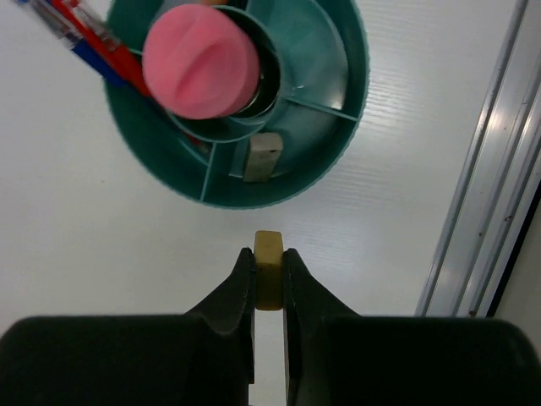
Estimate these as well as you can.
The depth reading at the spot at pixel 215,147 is 19.1 cm.
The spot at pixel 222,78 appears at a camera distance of 12.3 cm.
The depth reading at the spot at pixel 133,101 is 20.1 cm.
